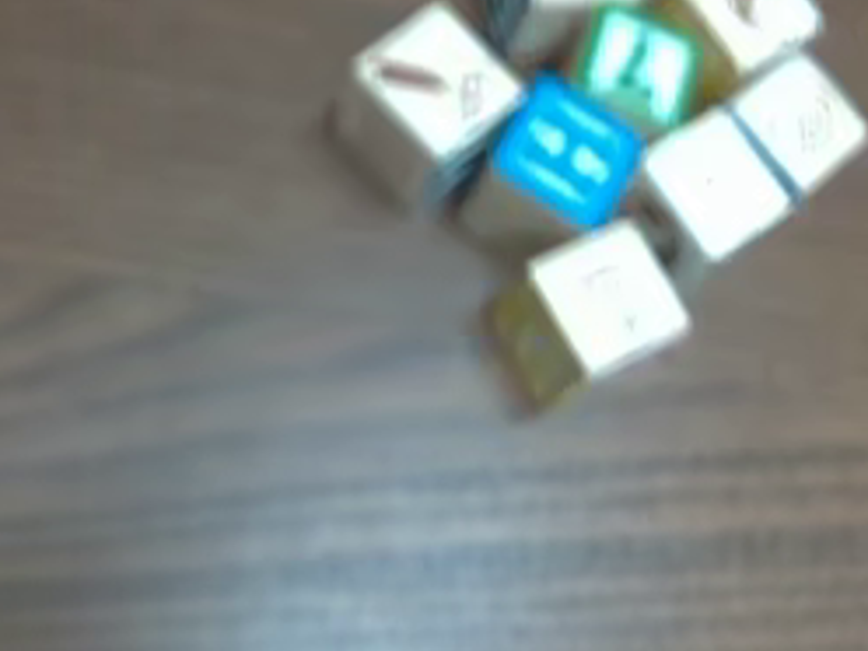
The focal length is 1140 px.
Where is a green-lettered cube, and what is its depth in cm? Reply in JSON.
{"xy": [638, 61], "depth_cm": 28.3}
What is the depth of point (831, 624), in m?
0.287
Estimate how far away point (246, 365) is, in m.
0.269
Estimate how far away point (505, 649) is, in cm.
26.5
